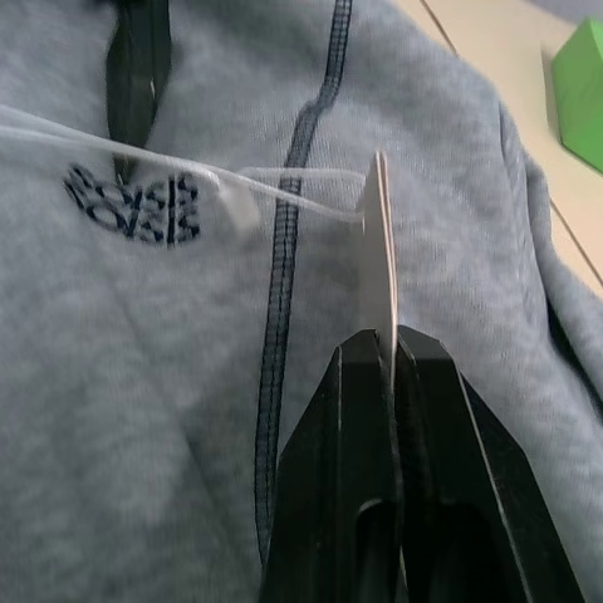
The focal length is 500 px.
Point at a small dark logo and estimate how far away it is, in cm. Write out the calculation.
Location: (157, 212)
Edges: (75, 202), (196, 210)
Apparent size = sqrt((196 - 75)**2 + (210 - 202)**2) = 121 px
Real size ~ 3.1 cm
Depth = focal length * real size / apparent size = 500 * 3.1 / 121 = 12.8 cm
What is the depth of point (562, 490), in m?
0.099
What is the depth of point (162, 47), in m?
0.165
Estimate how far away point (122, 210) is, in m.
0.135
